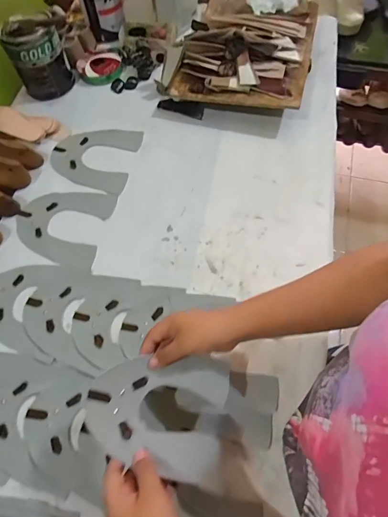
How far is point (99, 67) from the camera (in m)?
0.755
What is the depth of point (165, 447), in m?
0.370
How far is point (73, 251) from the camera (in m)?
0.597
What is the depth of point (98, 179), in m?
0.663
